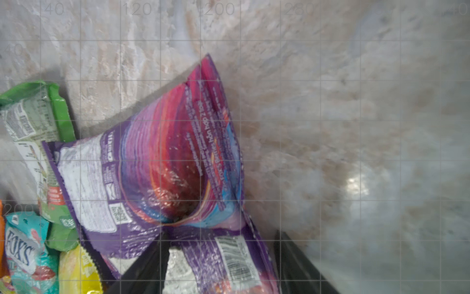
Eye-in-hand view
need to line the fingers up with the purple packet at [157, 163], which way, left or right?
Left

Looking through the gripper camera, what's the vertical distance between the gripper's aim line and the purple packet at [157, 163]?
46 mm up

